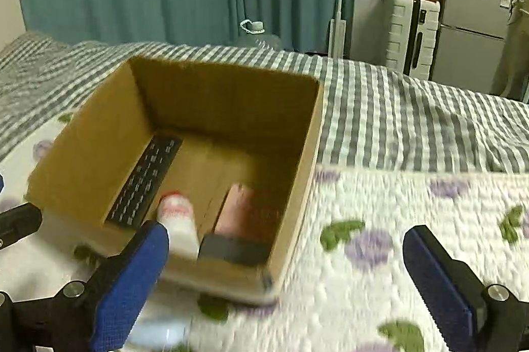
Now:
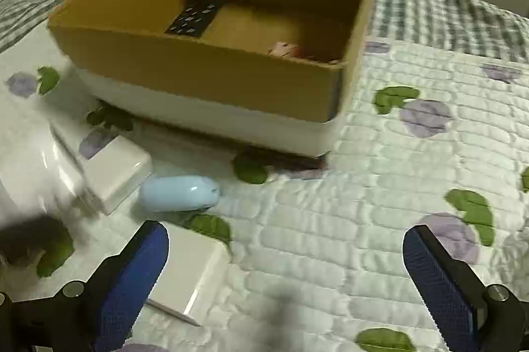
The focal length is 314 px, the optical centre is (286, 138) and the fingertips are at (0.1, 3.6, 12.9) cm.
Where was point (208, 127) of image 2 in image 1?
[174, 280]
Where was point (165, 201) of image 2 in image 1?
[146, 342]
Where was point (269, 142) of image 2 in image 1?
[224, 295]
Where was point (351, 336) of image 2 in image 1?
out of view
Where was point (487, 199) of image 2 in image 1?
[419, 325]
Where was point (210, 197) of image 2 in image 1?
[182, 337]
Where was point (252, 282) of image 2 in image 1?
out of view
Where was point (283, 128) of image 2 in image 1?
[232, 291]
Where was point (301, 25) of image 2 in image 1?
[256, 160]
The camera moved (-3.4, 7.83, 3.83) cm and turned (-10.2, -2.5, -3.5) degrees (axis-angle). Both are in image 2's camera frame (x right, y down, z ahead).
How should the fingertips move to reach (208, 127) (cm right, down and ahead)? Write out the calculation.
Same point in image 1: (174, 280)
Lens distortion: too large to triangulate
Depth by eye ≈ 21.4 cm
Right of the camera = (x - centre x) * depth / focal length = (208 - 286) * 21.4 / 314 = -5.3 cm
Down from the camera = (y - centre y) * depth / focal length = (127 - 138) * 21.4 / 314 = -0.7 cm
From the fingertips = (right, down, depth) - fingertips = (-5.3, -0.7, 21.4) - (0.1, 3.6, 12.9) = (-5.4, -4.3, 8.5) cm
Would the fingertips close on that exact spot? no
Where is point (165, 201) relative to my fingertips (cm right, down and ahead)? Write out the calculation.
Same point in image 1: (146, 342)
Lens distortion: too large to triangulate
Depth by eye ≈ 18.1 cm
Right of the camera ≈ -7.4 cm
Down from the camera ≈ 3.9 cm
From the fingertips = (right, down, depth) - fingertips = (-7.4, 3.9, 18.1) - (0.1, 3.6, 12.9) = (-7.5, 0.3, 5.2) cm
Would the fingertips close on that exact spot? no
